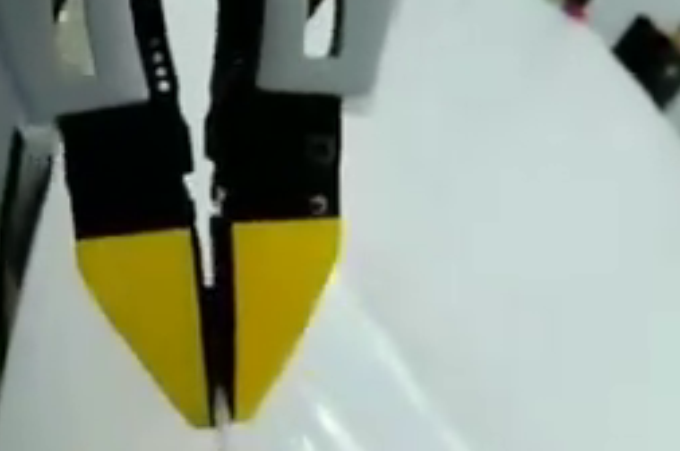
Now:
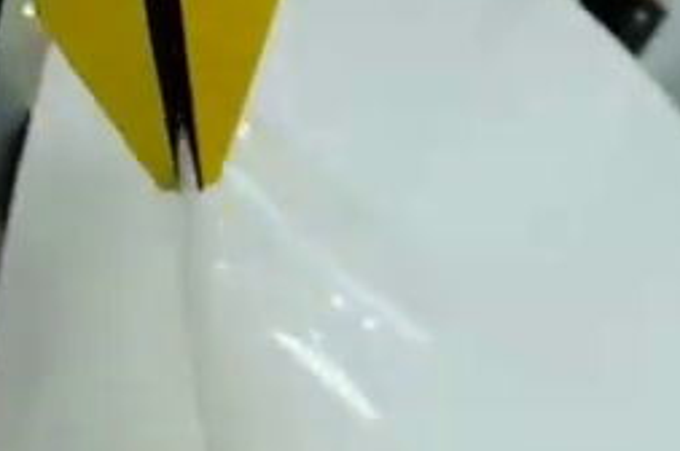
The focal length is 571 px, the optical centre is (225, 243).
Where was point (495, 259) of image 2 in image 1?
[516, 347]
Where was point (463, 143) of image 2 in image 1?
[494, 217]
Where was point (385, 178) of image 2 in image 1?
[414, 257]
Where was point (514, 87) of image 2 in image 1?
[548, 152]
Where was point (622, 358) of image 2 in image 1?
out of view
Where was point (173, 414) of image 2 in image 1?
out of view
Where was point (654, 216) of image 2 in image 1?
[674, 294]
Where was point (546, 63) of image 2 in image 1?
[580, 124]
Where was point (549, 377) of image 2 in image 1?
out of view
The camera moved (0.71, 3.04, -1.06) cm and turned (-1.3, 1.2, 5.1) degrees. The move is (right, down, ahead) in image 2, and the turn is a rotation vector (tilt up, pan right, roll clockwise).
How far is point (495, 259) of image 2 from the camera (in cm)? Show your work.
Same point in image 1: (516, 347)
Lens distortion: too large to triangulate
Estimated depth ≈ 32.2 cm
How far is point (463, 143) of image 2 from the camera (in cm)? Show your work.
Same point in image 1: (494, 217)
Lens distortion: too large to triangulate
Estimated depth ≈ 40.2 cm
